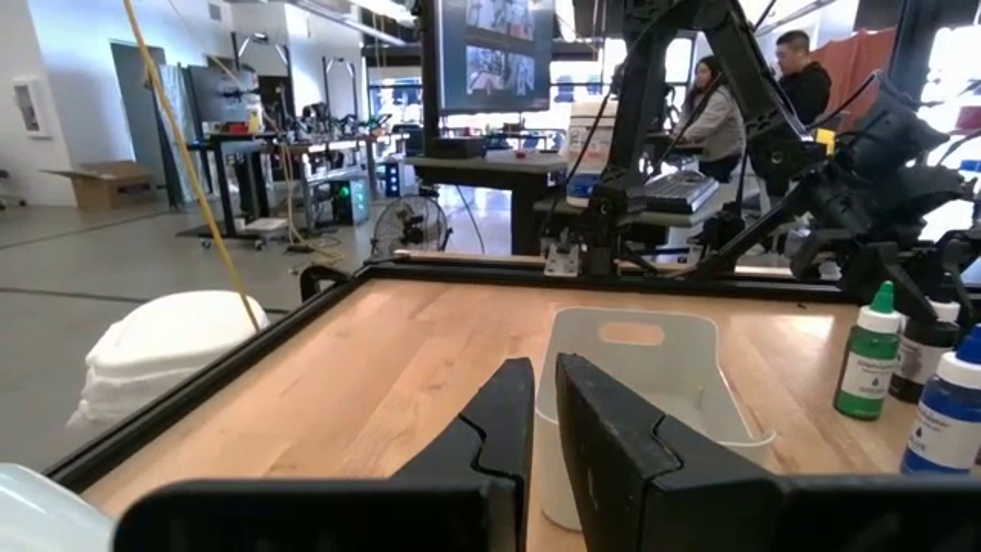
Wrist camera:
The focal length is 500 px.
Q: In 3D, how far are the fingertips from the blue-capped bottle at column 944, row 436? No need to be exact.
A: I'd put it at 382 millimetres.
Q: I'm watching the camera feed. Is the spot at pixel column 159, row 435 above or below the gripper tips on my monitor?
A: In the image, the spot at pixel column 159, row 435 is below the gripper tips.
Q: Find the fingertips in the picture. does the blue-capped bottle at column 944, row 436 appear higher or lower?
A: The blue-capped bottle at column 944, row 436 is lower in the picture.
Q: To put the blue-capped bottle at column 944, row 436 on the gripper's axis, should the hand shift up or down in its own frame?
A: It's down.
